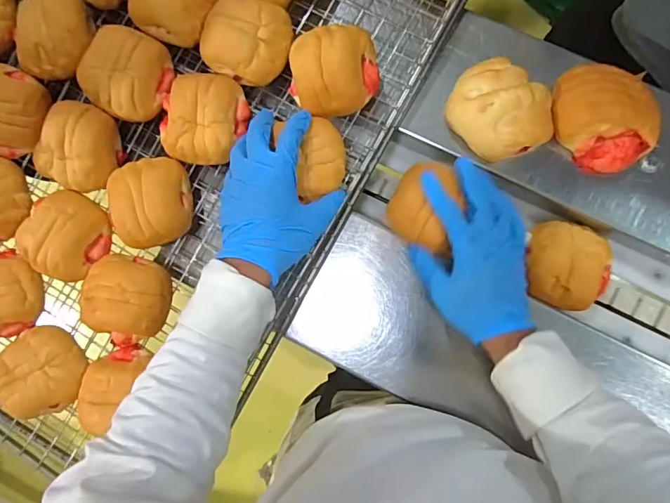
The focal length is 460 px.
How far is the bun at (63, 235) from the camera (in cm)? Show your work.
Edges: (96, 203), (33, 268)
Physical size ≈ 9.7 cm
Size in pixels = √((96 − 33)² + (268 − 203)²) = 91 px
Depth = focal length × physical size ÷ size in pixels = 460 × 9.7 ÷ 91 = 49.0 cm
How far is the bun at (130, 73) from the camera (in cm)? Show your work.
Edges: (85, 51), (166, 92)
Physical size ≈ 9.6 cm
Size in pixels = √((166 − 85)² + (92 − 51)²) = 91 px
Depth = focal length × physical size ÷ size in pixels = 460 × 9.6 ÷ 91 = 48.5 cm
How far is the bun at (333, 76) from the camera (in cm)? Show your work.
Edges: (334, 23), (334, 117)
Physical size ≈ 9.7 cm
Size in pixels = 117 − 23 = 94 px
Depth = focal length × physical size ÷ size in pixels = 460 × 9.7 ÷ 94 = 47.5 cm
